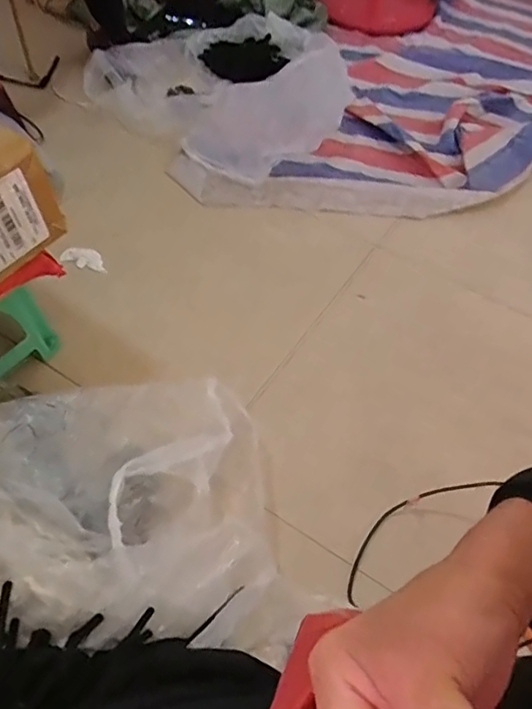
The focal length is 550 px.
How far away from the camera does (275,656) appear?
0.656 m

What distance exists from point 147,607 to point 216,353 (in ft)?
1.890

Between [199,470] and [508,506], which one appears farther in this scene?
[199,470]

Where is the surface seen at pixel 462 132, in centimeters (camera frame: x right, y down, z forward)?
(49.8, -56.2, 138.3)

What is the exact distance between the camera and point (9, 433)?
691mm

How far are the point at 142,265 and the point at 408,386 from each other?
59.5 cm

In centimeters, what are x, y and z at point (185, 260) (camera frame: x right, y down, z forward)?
(-17.1, -19.9, 115.8)

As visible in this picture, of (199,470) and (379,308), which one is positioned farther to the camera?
(379,308)

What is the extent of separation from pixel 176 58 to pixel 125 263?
75.7cm

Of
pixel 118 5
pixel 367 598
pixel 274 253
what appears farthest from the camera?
pixel 118 5

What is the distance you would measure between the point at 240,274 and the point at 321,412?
1.265 feet

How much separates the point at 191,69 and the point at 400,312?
94.4 cm

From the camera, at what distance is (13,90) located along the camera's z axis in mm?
1349

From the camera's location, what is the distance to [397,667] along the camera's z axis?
7.38 inches

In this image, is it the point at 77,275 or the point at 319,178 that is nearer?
the point at 77,275

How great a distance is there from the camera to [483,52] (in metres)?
1.659

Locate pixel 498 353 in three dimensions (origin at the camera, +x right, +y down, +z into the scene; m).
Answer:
(0.410, -0.002, 0.962)

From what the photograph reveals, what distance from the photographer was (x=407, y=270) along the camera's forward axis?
1.105 meters

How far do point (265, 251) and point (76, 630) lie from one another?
2.561ft

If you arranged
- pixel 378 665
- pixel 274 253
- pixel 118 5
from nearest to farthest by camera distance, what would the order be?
pixel 378 665
pixel 274 253
pixel 118 5

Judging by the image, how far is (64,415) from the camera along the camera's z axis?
0.708 m

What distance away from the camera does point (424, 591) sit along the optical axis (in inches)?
8.30

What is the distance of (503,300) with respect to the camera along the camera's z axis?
1066 millimetres
